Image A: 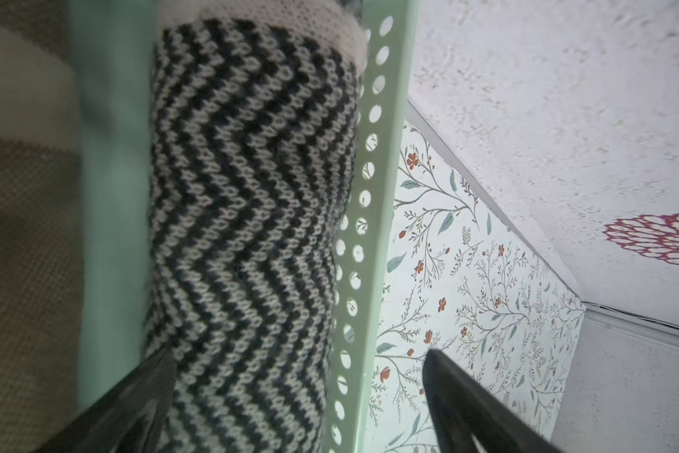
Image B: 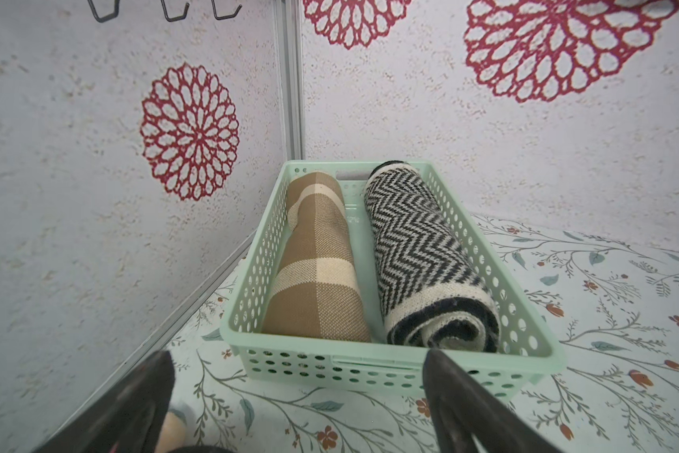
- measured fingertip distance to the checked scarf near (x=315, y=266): 18.2 cm.
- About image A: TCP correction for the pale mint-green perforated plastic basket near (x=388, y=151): Right by 3.8 cm, up by 5.7 cm.
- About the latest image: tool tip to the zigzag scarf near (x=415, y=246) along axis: 16.6 cm.
